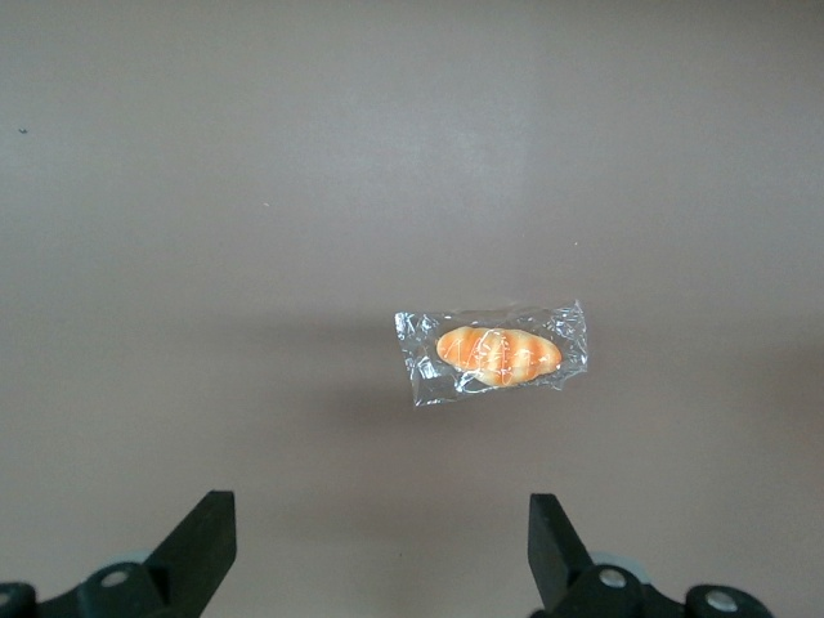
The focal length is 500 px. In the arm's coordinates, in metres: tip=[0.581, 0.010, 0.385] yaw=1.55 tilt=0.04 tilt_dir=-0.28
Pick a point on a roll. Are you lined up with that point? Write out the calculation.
Roll: pixel (492, 354)
Spot straight below the gripper: (406, 290)
Offset right in the image ≈ 0.090 m
Offset up in the image ≈ -0.062 m
Image right, in the arm's axes = (cos(yaw), sin(yaw)) = (cos(1.55), sin(1.55)) = (0.021, 1.000)
Image up, in the arm's axes = (-sin(yaw), cos(yaw)) = (-1.000, 0.021)
Move = offset right × image right + offset up × image up = 0.090 × (0.021, 1.000) + (-0.062) × (-1.000, 0.021) = (0.064, 0.089) m
New position = tip + move = (0.581, 0.010) + (0.064, 0.089) = (0.645, 0.099) m
Length of the move = √(0.064² + 0.089²) = 0.110 m
Lined up (within 0.02 m)? 0.110 ≥ 0.02, so no
